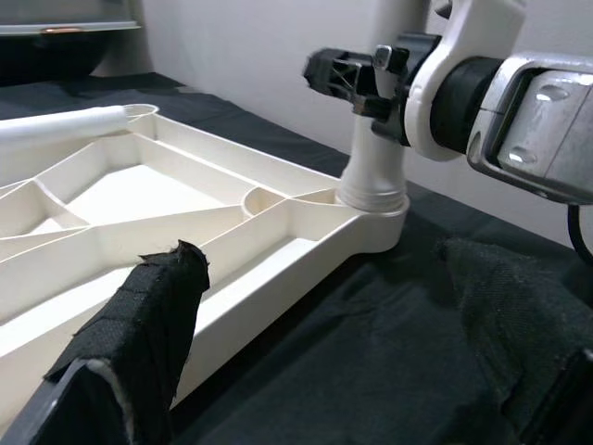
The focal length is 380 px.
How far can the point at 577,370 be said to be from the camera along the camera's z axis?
2.31 inches

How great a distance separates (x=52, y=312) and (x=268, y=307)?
0.131 m

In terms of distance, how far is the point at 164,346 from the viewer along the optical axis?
7.3 cm

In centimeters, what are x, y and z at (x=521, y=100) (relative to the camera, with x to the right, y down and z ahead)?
(7.9, -4.3, 13.1)

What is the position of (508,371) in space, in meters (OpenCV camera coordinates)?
(0.042, 0.029, 0.074)

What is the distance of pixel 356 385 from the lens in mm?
197

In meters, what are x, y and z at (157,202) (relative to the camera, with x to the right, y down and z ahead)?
(-0.131, -0.019, 0.352)

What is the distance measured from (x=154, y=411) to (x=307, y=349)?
0.511ft

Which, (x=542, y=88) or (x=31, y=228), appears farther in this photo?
(x=31, y=228)

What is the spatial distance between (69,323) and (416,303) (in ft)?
0.664

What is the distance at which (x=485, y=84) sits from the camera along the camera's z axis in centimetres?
15.3

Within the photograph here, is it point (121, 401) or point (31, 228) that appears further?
point (31, 228)

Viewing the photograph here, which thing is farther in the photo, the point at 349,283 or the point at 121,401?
the point at 349,283

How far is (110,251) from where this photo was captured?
0.263 metres

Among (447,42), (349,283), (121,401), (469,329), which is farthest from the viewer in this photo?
(349,283)

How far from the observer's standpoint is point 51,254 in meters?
0.239

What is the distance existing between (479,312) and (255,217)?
206 millimetres

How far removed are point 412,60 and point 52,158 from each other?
35.1cm

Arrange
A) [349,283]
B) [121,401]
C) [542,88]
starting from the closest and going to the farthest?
[121,401] → [542,88] → [349,283]

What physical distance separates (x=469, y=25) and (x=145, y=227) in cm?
23.0

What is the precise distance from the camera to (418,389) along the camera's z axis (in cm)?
19.7

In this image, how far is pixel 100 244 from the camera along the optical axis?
258 millimetres

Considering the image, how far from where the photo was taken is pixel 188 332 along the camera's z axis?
0.087 m
